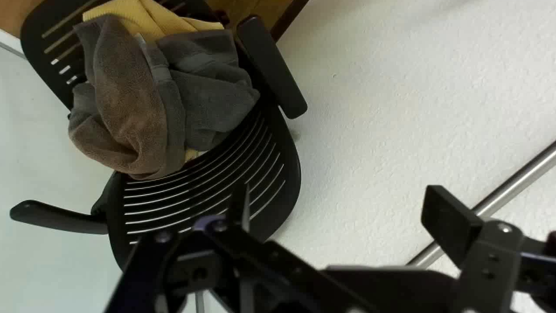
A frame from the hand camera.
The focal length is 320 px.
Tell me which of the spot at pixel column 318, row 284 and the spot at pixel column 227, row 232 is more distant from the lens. The spot at pixel column 227, row 232
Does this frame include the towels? Yep
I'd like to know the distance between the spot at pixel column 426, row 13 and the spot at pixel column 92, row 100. Approximately 768 millimetres
